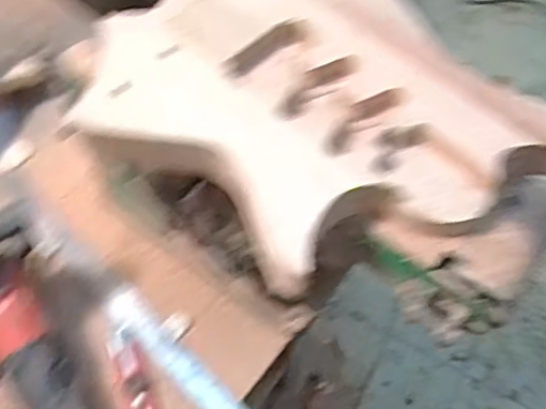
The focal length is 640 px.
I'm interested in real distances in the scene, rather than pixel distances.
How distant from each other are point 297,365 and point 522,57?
1.096 meters

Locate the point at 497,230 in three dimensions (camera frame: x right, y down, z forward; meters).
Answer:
(0.169, 0.019, 0.490)

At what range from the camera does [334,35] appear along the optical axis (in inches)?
21.14

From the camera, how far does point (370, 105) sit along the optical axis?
0.502 m

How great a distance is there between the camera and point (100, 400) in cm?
66.5

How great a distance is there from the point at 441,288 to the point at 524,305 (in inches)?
43.21

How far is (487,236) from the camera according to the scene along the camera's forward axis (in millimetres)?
488

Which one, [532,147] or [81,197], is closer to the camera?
[532,147]

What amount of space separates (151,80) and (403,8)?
0.724 feet

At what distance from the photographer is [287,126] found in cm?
49.0

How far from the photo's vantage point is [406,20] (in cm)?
53.4

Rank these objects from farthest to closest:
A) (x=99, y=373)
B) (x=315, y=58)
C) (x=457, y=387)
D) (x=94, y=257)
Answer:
(x=457, y=387) > (x=94, y=257) > (x=99, y=373) > (x=315, y=58)

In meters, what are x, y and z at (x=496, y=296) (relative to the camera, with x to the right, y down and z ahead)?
(0.161, 0.066, 0.474)

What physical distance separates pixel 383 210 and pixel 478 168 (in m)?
0.075

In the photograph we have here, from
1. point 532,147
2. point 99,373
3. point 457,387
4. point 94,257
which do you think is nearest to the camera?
point 532,147

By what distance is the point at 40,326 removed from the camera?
650mm

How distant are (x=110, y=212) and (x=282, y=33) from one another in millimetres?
345

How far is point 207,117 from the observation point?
1.608 ft

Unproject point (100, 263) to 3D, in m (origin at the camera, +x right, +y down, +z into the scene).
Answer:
(-0.203, 0.069, 0.752)

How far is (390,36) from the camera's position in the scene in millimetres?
529

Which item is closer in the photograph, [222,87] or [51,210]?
[222,87]

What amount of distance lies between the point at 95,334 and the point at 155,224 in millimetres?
142

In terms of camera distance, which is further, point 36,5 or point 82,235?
point 36,5
